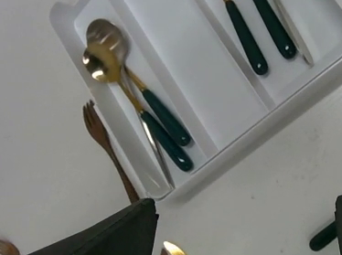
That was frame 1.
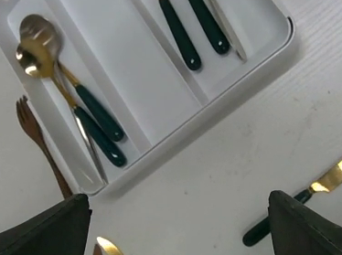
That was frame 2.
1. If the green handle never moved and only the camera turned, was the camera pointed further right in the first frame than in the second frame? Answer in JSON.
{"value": "no"}
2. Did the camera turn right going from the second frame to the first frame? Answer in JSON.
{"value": "no"}
